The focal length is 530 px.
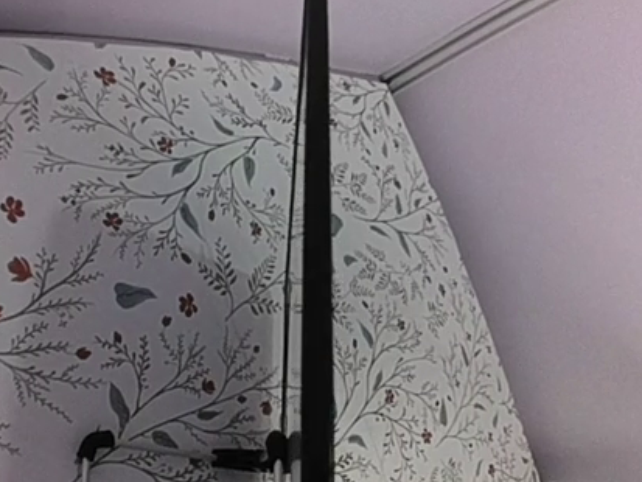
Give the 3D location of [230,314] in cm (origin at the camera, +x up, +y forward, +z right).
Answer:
(-5.6, 40.0, -6.9)

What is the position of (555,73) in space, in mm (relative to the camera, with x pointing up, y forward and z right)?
(242, 688, 337)

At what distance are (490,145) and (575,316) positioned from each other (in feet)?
0.933

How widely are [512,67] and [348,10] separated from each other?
0.986 ft

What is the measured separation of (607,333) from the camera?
2.258 feet

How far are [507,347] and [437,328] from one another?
21.6cm

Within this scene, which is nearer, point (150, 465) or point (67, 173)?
point (150, 465)

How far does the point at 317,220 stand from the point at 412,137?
0.752 metres

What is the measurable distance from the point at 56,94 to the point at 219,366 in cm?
23.5

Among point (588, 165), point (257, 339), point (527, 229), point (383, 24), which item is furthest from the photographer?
point (527, 229)

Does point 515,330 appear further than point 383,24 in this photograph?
Yes

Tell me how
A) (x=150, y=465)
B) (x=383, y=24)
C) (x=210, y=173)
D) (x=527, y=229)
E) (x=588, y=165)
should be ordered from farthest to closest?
1. (x=527, y=229)
2. (x=588, y=165)
3. (x=383, y=24)
4. (x=210, y=173)
5. (x=150, y=465)

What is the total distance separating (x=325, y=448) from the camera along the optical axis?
0.090 meters

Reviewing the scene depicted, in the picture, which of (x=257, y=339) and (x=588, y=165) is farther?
(x=588, y=165)

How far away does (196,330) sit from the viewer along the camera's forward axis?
0.372 meters

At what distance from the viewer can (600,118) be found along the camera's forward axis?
660 mm

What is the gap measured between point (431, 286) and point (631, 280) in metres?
0.299

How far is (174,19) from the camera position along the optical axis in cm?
44.5

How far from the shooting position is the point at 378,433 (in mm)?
480

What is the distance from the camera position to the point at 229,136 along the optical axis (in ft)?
1.551

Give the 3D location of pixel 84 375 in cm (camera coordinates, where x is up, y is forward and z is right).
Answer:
(-8.1, 29.4, -14.4)

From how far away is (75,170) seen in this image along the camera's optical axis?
0.339m

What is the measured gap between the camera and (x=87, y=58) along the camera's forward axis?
1.239ft
